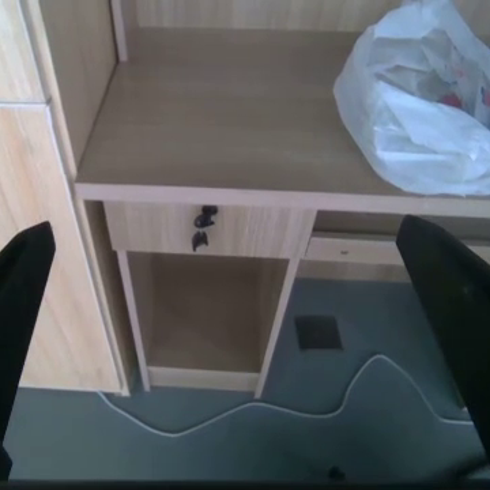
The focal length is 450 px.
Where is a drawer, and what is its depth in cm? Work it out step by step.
Pixel: (253, 232)
Edges: (110, 226), (309, 234)
Size in the image = √((309 - 110)² + (234 - 226)²) = 199 px
Real size ≈ 28.6 cm
Distance from the camera = focal length · real size / size in the image = 450 · 28.6 / 199 = 64.7 cm
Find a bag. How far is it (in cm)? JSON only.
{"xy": [429, 104], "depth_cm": 49.4}
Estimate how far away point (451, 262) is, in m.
0.103
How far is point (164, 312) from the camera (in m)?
1.099
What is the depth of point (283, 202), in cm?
57.0
